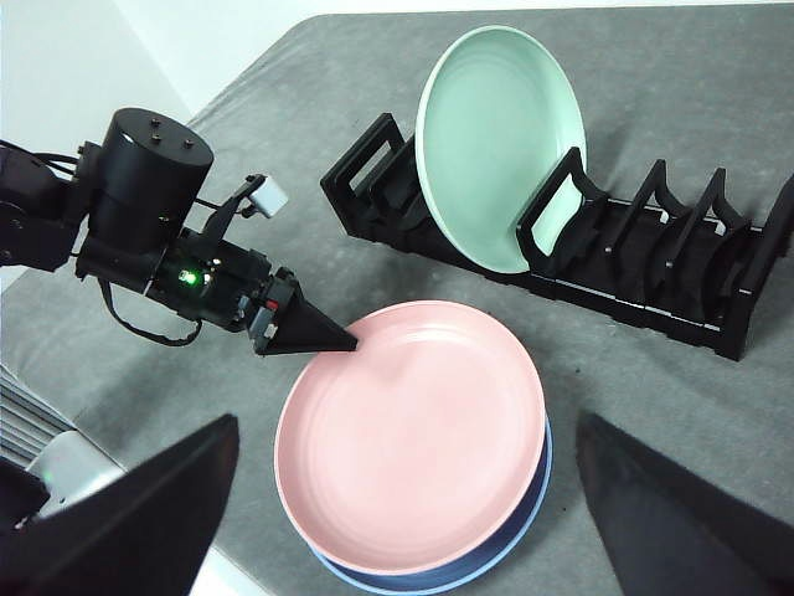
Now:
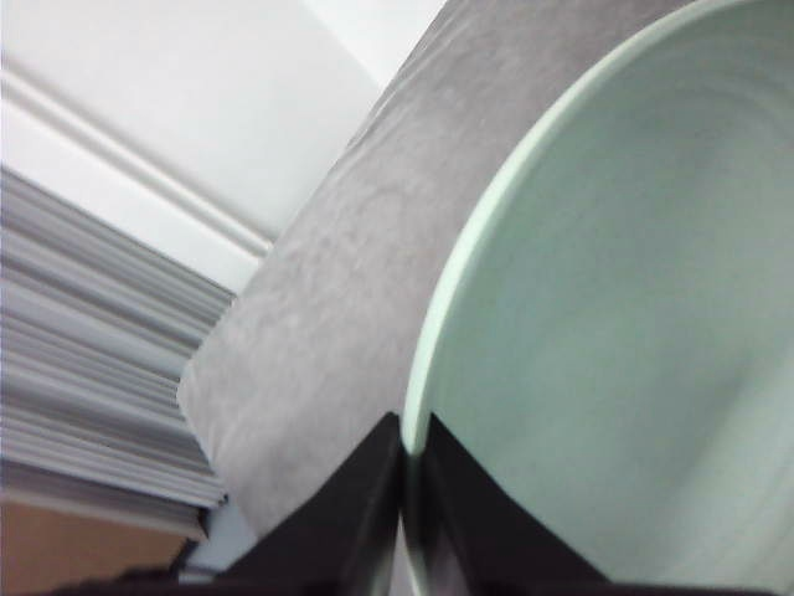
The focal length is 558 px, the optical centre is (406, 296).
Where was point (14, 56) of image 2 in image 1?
out of view
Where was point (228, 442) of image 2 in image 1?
[40, 352]
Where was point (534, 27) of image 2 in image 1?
[353, 49]
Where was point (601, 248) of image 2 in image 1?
out of view
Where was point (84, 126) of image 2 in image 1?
out of view
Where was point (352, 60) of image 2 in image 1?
[182, 103]
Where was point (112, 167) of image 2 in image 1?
out of view
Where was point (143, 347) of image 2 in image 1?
out of view
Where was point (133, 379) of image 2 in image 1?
out of view
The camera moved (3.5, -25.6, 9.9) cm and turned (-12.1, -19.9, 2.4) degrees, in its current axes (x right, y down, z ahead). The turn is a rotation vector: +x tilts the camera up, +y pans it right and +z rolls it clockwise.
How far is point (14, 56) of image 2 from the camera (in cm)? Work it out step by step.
Same point in image 1: out of view, so can't triangulate
Estimated depth ≈ 111.2 cm
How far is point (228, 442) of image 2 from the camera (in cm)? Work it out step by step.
Same point in image 1: (40, 352)
Lens distortion: small
Corrected for the turn = (40, 352) rotated by (12.1, 19.9, -2.4) degrees = (274, 243)
Parallax in y = 243 - 442 = -199 px
Pixels from centre = 243 - 296 = -53 px
Depth = (focal length * move down - pixels from centre * move ahead) / parallax = (558 * (-25.6) - (-53) * 9.9) / (-199) = (-14284.8 - (-524.7)) / (-199) = -13760.1 / (-199) = 69.1 cm
